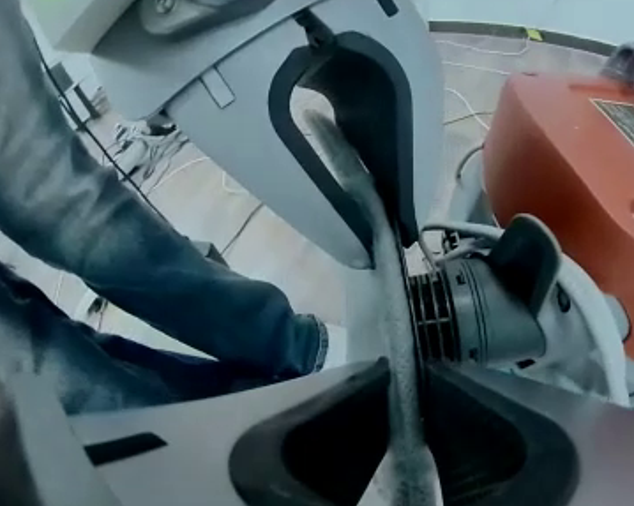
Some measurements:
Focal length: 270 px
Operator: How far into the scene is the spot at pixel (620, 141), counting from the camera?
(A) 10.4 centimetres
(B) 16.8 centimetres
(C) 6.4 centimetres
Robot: C
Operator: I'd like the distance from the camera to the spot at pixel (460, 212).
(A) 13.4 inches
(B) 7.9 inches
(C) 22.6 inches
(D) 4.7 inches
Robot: B
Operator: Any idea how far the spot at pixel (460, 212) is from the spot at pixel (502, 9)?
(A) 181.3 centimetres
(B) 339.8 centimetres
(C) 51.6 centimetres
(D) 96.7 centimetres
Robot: A
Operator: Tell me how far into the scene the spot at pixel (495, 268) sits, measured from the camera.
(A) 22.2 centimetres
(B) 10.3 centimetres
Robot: B
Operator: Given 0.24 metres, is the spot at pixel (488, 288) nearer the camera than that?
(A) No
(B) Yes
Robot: B
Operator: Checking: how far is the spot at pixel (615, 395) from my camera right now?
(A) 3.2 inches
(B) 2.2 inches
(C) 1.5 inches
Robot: B
